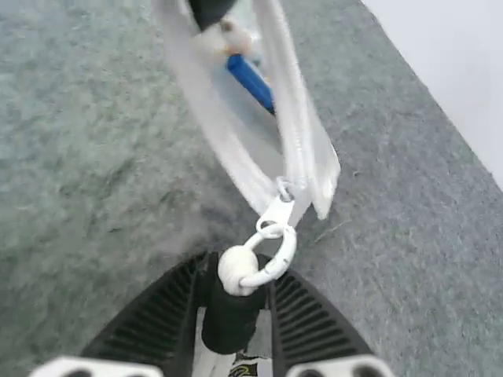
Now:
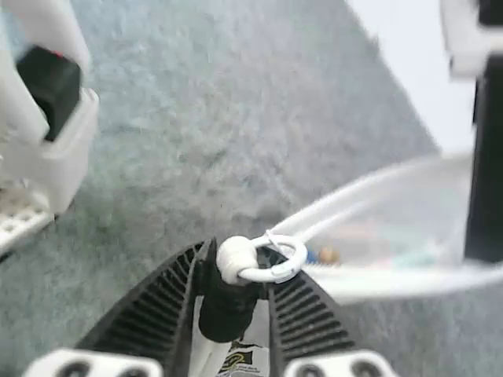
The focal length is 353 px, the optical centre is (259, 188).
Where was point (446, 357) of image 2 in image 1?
[448, 365]
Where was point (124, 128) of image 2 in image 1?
out of view
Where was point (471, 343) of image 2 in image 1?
[476, 336]
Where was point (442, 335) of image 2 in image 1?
[442, 338]
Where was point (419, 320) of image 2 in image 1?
[411, 328]
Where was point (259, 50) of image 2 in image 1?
out of view
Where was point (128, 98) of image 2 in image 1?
out of view
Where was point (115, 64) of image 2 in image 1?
out of view
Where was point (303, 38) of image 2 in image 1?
out of view
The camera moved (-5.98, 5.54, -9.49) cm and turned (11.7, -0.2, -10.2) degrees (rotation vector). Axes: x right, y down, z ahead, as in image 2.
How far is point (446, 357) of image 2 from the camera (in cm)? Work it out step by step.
Match in image 1: (448, 365)
Lens distortion: small
With the camera's turn undone = (448, 365) rotated by (-11.7, 0.2, 10.2) degrees = (432, 505)
Disparity in y = 505 - 357 = 148 px
Pixels from centre = 505 - 188 = 317 px
Depth = (focal length * move down - pixels from centre * move ahead) / disparity = (353 * 5.54 - 317 * (-9.49)) / 148 = (1955.62 - (-3008.33)) / 148 = 4963.95 / 148 = 33.5 cm
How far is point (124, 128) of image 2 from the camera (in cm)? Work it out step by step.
Match in image 1: out of view, so can't triangulate
Estimated depth ≈ 32.2 cm
